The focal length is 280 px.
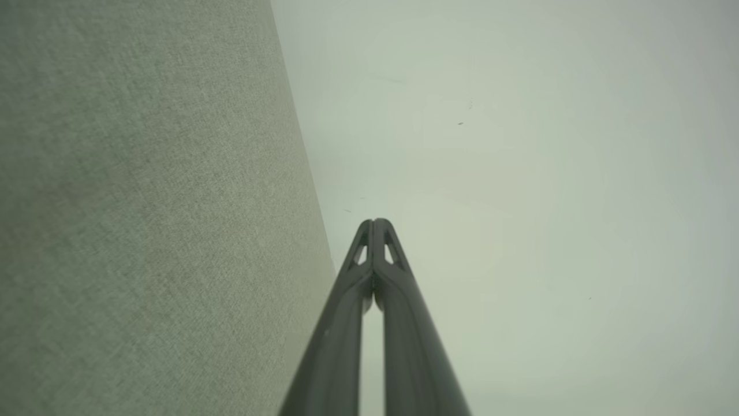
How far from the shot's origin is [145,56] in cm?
15.4

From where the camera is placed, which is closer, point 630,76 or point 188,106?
point 188,106

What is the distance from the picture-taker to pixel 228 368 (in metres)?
0.207

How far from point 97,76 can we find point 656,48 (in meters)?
0.647

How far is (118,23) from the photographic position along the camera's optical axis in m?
0.138

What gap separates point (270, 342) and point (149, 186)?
0.597 ft

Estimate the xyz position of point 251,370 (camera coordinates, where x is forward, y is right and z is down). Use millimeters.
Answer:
(235, -102, 131)

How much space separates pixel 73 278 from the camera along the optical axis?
0.113 metres

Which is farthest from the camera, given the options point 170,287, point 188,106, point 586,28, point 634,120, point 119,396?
point 634,120

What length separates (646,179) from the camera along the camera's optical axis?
468 millimetres

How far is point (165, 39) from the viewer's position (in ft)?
0.555

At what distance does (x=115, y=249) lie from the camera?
0.432 ft

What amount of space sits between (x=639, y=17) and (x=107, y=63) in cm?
61.4

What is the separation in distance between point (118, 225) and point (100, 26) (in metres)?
0.099

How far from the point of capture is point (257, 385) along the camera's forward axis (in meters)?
0.245

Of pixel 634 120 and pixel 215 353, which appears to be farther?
pixel 634 120

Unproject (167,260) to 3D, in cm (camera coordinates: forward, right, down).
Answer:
(16.0, -11.9, 2.5)

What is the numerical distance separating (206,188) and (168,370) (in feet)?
0.388

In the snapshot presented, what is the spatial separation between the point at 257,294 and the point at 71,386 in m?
0.146

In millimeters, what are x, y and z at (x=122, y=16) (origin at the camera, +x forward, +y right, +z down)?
(140, -134, -109)

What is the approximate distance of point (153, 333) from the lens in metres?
0.148

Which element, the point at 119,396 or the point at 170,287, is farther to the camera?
the point at 170,287

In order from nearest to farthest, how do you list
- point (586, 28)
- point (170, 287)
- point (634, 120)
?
point (170, 287) < point (586, 28) < point (634, 120)
